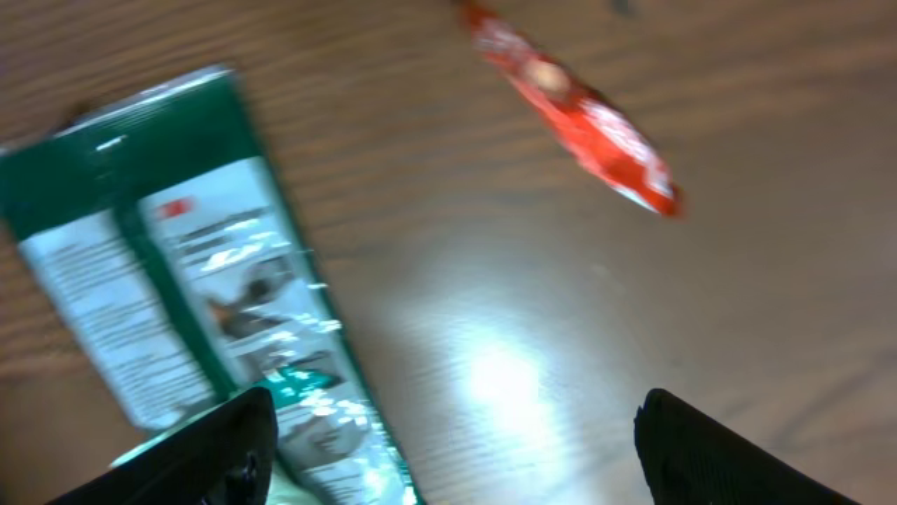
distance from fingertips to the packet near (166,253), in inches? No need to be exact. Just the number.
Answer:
8
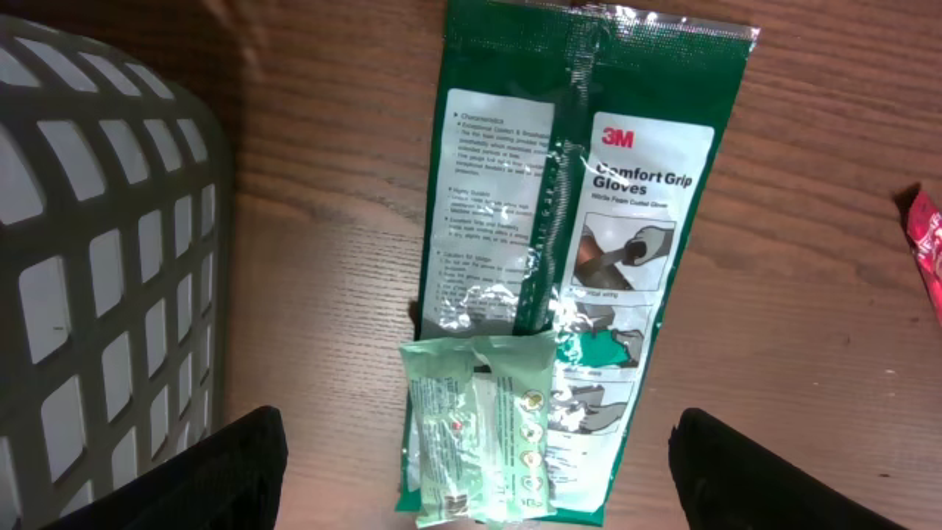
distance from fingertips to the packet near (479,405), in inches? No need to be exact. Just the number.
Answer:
6
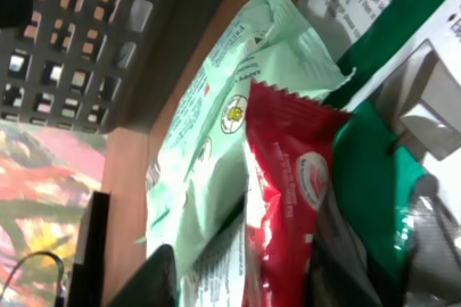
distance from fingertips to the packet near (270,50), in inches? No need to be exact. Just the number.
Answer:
3
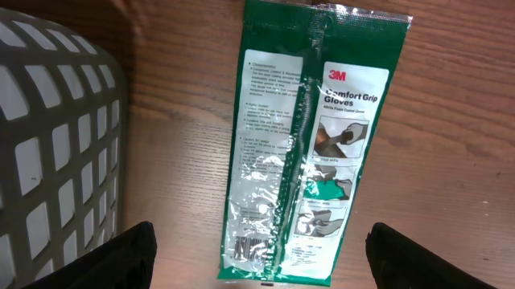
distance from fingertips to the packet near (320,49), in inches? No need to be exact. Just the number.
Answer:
7
